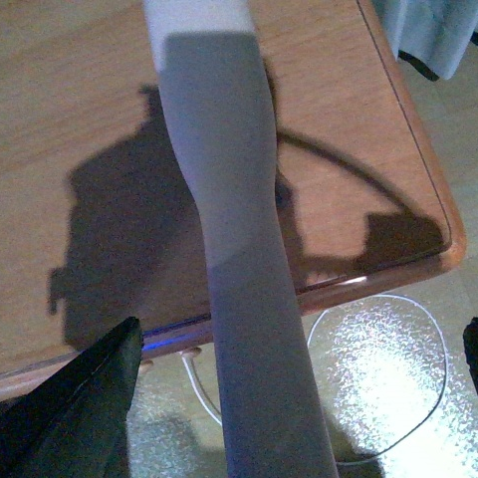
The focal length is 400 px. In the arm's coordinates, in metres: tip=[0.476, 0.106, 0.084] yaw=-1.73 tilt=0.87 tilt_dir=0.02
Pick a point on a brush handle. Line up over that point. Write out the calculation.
Brush handle: pixel (260, 346)
Spot straight below the gripper: (299, 334)
Error right in the image ≈ -0.010 m
Error up in the image ≈ -0.004 m
Image right, in the arm's axes = (cos(yaw), sin(yaw)) = (cos(-1.73), sin(-1.73)) = (-0.159, -0.987)
Image up, in the arm's axes = (-sin(yaw), cos(yaw)) = (0.987, -0.159)
Move = error right × image right + error up × image up = -0.010 × (-0.159, -0.987) + (-0.004) × (0.987, -0.159) = (-0.002, 0.011) m
Goal = tip + move = (0.476, 0.106) + (-0.002, 0.011) = (0.474, 0.117) m
Length of the move = √((-0.002)² + 0.011²) = 0.011 m
Lined up already (within 0.02 m)? 0.011 < 0.02, so yes
